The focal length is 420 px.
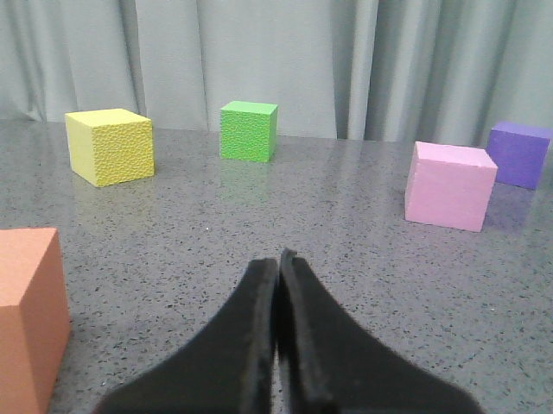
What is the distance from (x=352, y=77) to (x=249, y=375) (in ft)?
1.987

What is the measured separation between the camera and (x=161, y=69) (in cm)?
60.0

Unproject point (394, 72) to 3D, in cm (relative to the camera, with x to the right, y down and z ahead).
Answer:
(17.4, -17.1, 63.1)

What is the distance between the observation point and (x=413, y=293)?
0.277m

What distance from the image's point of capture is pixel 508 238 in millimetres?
362

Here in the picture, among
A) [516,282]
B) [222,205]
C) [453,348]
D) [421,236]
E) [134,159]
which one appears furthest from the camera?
[134,159]

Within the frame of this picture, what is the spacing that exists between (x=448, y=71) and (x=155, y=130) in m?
0.447

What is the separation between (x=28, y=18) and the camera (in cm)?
58.6

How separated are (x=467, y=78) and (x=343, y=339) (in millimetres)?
639

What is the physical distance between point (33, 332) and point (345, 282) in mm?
184

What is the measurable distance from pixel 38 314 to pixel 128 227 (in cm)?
16.8

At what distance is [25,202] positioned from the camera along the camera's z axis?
370mm

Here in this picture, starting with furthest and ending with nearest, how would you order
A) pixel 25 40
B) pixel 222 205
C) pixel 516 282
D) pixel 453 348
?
pixel 25 40 > pixel 222 205 > pixel 516 282 > pixel 453 348

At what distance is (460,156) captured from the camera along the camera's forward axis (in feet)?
1.216

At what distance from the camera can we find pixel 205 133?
623 mm

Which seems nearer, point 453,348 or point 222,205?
point 453,348

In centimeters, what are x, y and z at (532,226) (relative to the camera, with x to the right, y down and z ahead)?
(23.2, 3.5, 38.8)

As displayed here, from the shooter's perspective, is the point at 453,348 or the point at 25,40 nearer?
the point at 453,348

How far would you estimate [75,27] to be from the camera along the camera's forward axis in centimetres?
57.3

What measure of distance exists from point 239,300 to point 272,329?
0.038 feet

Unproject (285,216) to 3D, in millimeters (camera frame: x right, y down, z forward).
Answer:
(7, 26, 374)

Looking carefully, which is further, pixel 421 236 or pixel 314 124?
pixel 314 124

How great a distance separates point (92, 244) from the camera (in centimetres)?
31.0
